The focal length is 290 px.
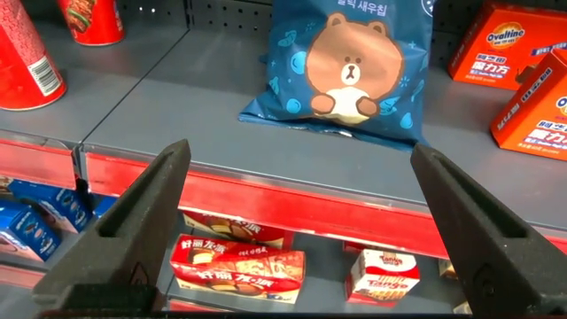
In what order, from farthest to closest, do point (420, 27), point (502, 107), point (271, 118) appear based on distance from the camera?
point (502, 107) → point (271, 118) → point (420, 27)

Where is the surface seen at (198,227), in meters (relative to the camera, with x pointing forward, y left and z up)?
(0.627, 0.179, -0.145)

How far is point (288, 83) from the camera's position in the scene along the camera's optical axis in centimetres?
27.7

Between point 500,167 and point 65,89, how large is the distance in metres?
0.485

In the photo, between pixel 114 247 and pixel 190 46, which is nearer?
pixel 114 247

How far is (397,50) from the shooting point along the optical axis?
0.242m

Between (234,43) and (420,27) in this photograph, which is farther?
(234,43)

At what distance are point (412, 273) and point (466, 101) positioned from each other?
11.97 inches

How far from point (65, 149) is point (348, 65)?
10.86 inches

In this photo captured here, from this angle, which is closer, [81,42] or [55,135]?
[55,135]

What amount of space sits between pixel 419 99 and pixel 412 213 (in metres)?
0.109

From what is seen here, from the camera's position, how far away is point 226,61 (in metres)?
0.409

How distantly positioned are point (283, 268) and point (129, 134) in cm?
35.2

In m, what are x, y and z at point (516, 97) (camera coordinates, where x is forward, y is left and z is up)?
(0.302, -0.248, 0.066)

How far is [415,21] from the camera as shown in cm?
23.6

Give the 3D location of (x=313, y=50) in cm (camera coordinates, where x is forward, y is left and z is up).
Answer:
(25.8, -2.8, 9.8)

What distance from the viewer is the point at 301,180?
262mm

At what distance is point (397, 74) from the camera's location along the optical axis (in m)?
0.247

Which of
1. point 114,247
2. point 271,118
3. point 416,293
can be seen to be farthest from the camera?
point 416,293

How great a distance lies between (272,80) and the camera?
0.291 metres

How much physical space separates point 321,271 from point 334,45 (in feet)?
1.666

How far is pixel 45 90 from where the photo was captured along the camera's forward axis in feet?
1.000

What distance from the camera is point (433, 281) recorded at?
2.056 feet
